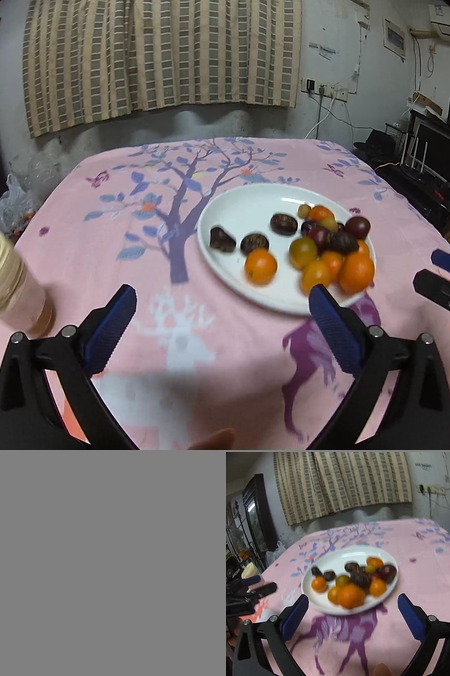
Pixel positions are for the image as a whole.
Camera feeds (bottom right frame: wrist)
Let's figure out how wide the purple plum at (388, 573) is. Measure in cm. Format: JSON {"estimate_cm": 3.7}
